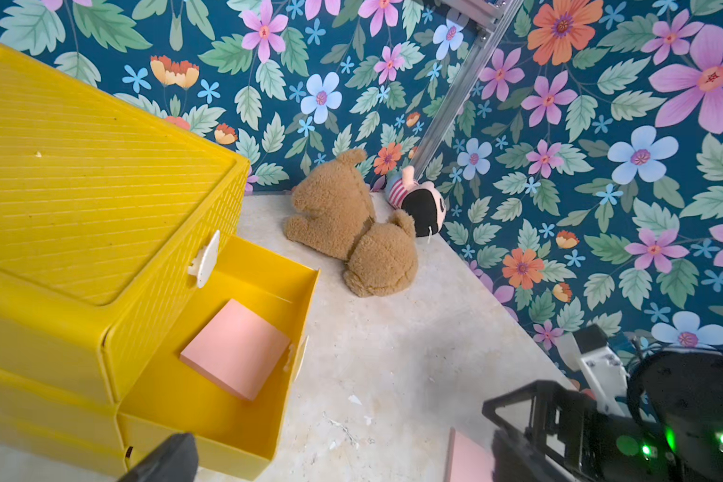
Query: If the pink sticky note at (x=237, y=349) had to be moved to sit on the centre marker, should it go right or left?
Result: right
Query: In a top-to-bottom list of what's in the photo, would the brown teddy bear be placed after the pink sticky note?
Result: no
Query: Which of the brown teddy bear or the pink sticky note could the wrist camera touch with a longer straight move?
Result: the brown teddy bear
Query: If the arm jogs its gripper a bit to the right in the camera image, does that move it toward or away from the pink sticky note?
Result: away from
